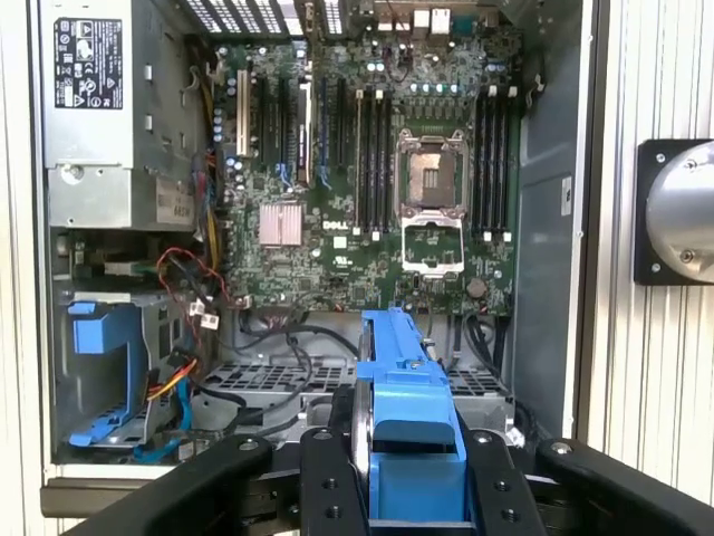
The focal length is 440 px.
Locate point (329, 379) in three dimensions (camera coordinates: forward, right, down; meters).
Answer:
(0.447, -0.027, 0.106)

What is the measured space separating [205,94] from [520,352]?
41.9 cm

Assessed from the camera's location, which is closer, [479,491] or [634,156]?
[479,491]

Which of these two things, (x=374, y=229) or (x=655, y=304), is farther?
(x=655, y=304)

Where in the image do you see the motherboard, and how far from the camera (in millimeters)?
(368, 189), 467 millimeters

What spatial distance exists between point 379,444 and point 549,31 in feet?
1.385

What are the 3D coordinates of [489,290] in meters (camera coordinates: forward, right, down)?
(0.477, 0.144, 0.018)

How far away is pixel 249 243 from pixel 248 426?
0.618 feet

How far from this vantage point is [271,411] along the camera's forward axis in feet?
1.314

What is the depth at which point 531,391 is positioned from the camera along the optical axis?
16.38 inches

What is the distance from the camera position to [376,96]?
1.468 ft

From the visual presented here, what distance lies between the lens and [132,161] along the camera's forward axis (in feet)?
1.072

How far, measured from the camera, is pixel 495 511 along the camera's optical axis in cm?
8.6

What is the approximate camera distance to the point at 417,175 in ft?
1.526

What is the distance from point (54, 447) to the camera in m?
0.342

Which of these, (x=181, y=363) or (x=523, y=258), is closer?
(x=181, y=363)

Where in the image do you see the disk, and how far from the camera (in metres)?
(407, 401), 0.107 metres

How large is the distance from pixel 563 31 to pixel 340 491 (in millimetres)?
400

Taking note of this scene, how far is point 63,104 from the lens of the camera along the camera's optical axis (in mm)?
323
